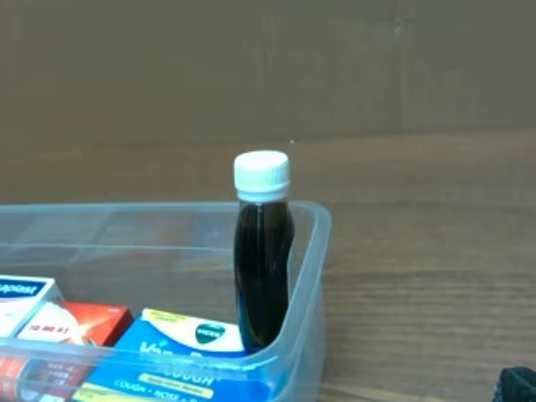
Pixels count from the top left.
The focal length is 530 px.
To bring the white cap near (261, 166) to the container near (137, 256), should the robot move it toward the left or the right side of the image?
Answer: Left.
Against the dark bottle, is the container near (137, 256) positioned right or left in this shot?
Answer: Left.
Which way does the dark bottle have to go in the picture to reach the white cap near (261, 166)? Up or down?
Answer: Up.
